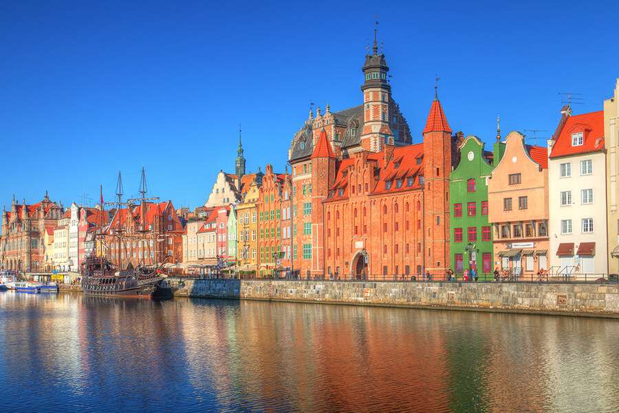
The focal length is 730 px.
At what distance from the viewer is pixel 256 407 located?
107ft

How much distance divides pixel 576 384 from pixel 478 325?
2160 centimetres

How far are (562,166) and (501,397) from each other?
4206 centimetres

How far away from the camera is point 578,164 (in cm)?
6906

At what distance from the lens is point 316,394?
3472cm

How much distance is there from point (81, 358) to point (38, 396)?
11.5m

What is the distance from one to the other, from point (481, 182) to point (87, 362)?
4818cm

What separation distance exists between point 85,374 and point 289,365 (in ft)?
38.1

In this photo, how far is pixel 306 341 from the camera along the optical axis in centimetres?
5188

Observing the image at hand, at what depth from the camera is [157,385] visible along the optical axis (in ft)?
124

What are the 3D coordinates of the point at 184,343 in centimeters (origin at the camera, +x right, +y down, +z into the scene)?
(-911, 1002, 5303)

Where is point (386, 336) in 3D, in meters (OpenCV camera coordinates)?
(5.61, 9.49, 53.19)

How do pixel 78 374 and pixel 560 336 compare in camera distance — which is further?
pixel 560 336

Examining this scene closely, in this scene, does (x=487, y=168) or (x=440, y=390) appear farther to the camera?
(x=487, y=168)

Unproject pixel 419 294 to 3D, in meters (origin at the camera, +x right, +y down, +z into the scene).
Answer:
(11.00, 8.86, 72.81)

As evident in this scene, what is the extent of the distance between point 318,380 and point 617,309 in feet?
98.5

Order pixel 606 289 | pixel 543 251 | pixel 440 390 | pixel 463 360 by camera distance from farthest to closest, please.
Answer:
pixel 543 251
pixel 606 289
pixel 463 360
pixel 440 390

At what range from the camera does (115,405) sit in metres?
33.5

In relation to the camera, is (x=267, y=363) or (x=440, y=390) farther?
(x=267, y=363)

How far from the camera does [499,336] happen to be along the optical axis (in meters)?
51.0

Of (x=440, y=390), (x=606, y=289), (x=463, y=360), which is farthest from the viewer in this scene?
(x=606, y=289)

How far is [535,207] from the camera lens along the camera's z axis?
238 feet

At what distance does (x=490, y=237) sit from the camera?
77.8 m
